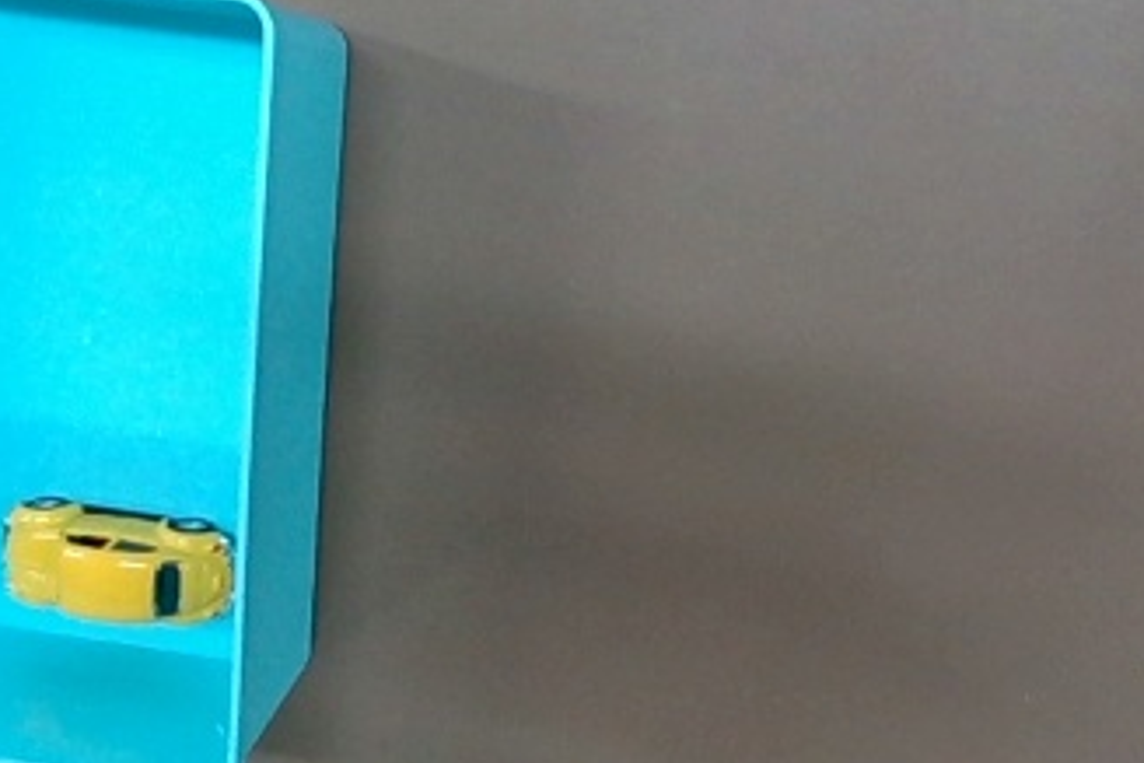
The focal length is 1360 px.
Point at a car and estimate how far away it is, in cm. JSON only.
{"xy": [120, 568], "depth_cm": 59.6}
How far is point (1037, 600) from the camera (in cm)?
61.5
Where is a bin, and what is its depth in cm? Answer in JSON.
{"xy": [306, 355], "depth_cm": 58.1}
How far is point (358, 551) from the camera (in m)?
0.632
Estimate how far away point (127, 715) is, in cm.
59.1
